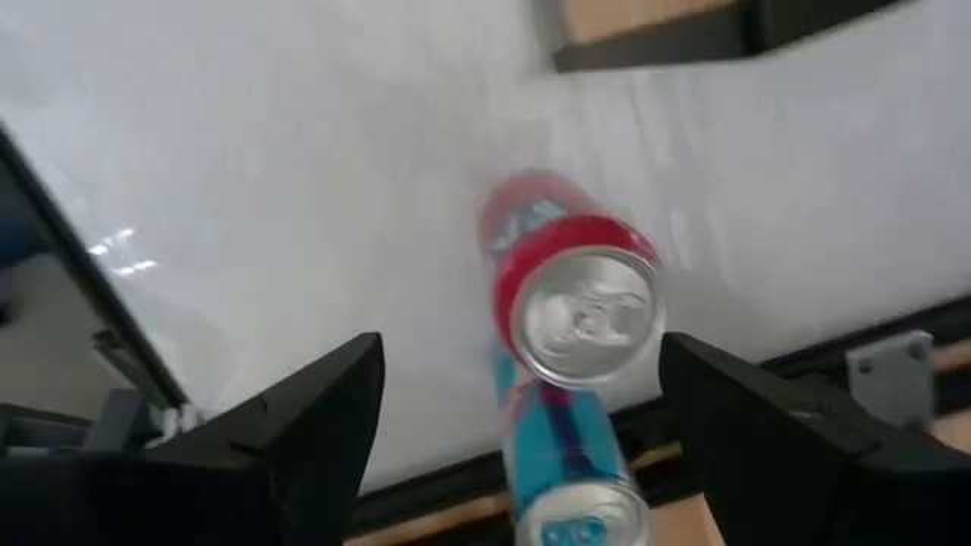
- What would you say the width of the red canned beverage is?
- 59 mm
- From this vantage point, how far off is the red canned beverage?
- 170 mm
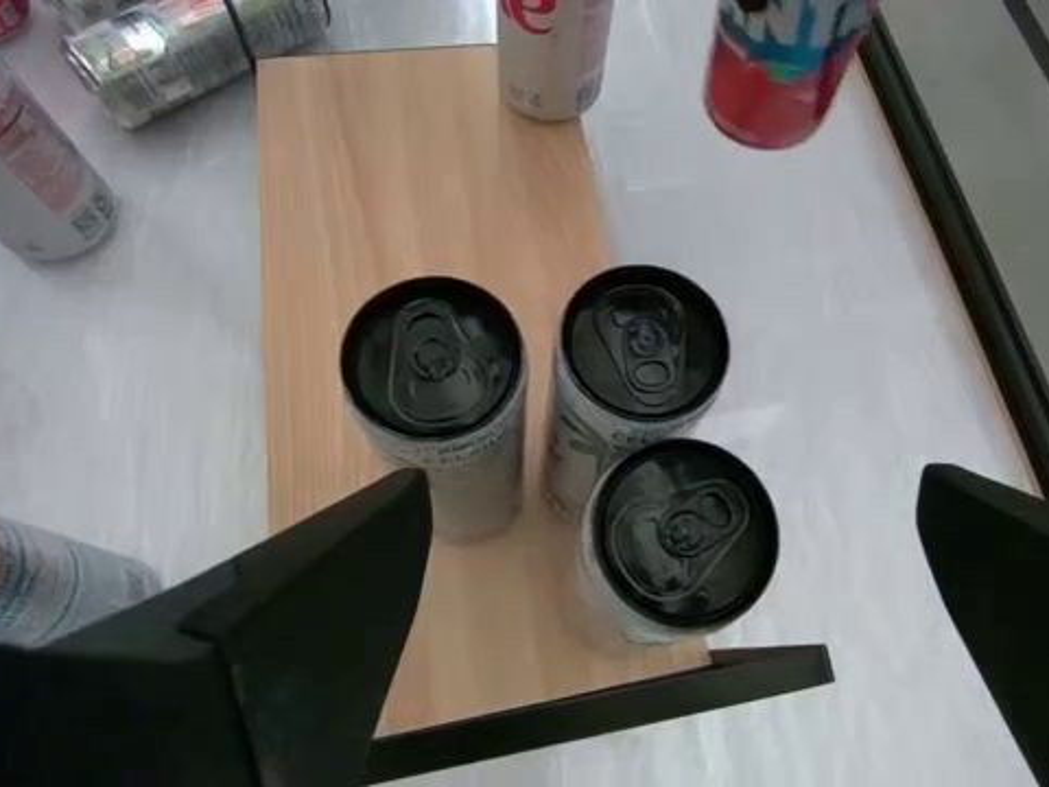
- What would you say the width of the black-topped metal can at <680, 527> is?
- 56 mm
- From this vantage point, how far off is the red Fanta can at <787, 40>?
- 288 mm
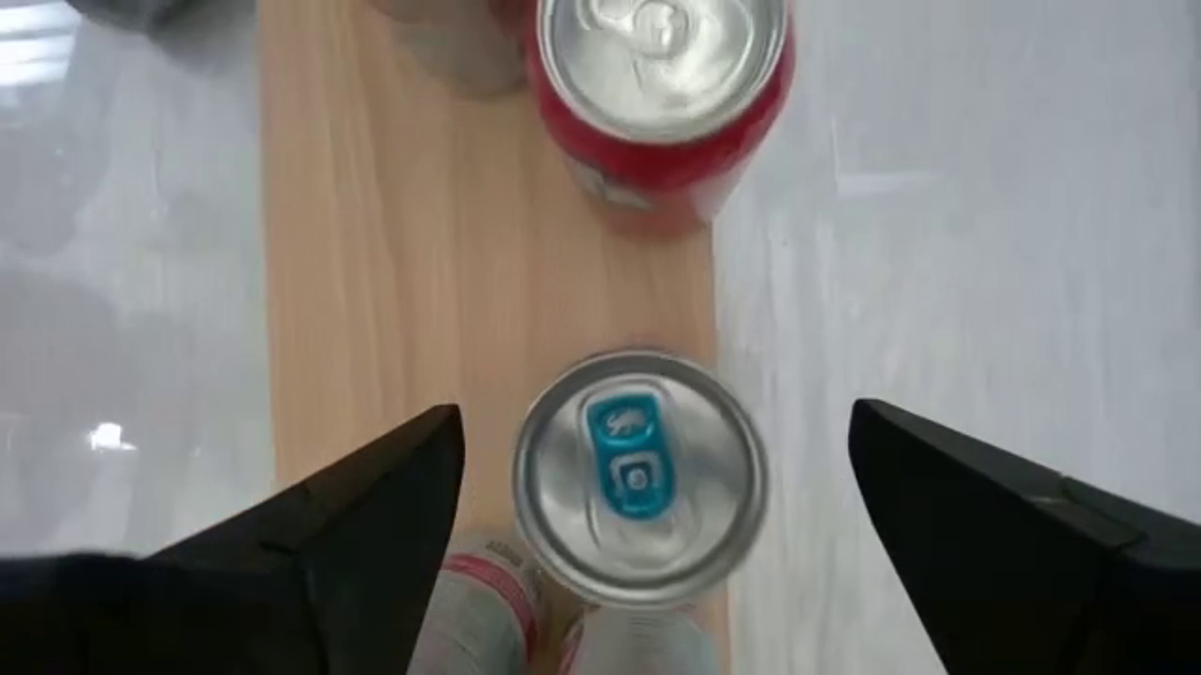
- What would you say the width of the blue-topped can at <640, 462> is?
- 50 mm
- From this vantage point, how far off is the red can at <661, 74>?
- 129 mm
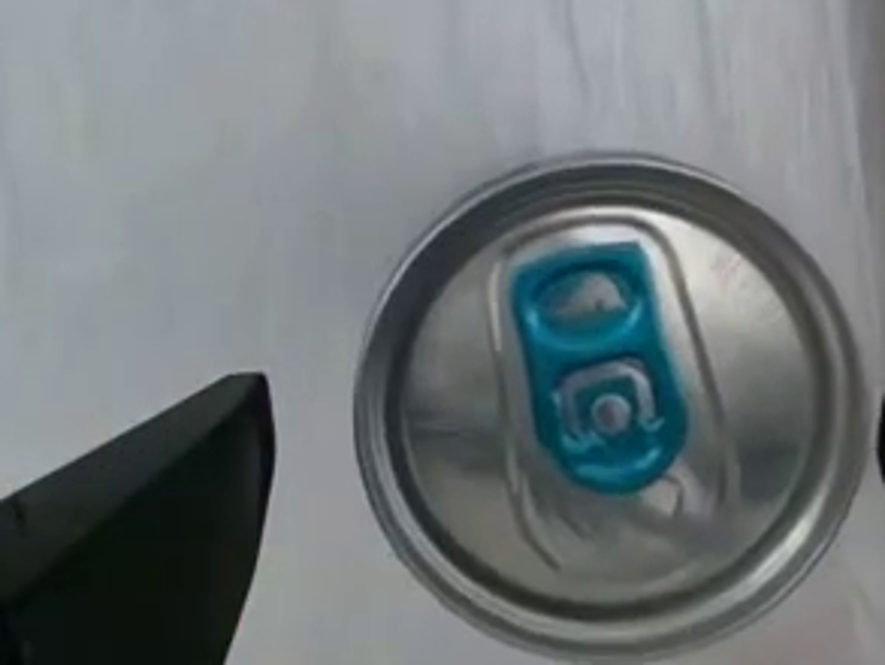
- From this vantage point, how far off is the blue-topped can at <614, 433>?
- 99 mm
